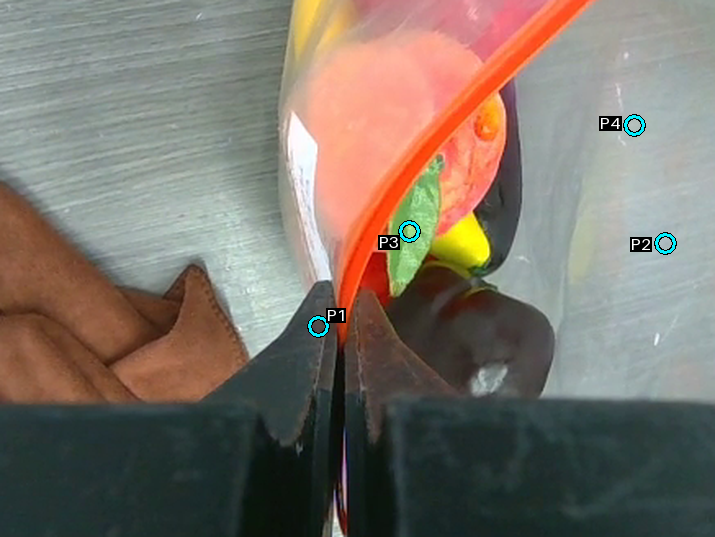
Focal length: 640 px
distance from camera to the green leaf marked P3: 19.3cm
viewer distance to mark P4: 39.7cm
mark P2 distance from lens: 42.9cm
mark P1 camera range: 11.6cm
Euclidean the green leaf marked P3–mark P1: 8.3cm
